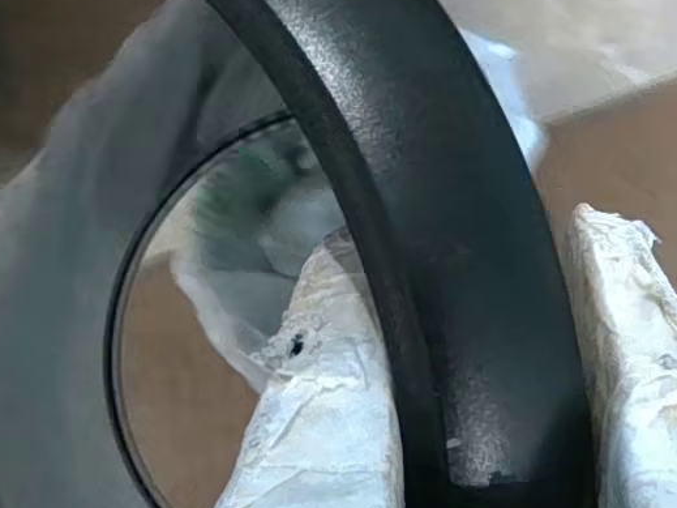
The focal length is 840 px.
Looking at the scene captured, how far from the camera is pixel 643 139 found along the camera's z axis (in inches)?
29.56

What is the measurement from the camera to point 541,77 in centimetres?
78.1

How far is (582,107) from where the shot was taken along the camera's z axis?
0.768 m

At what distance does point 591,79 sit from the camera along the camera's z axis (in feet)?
2.527

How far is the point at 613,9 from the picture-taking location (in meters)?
0.775

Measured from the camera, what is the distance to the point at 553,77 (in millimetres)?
779

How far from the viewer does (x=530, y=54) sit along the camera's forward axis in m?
0.788
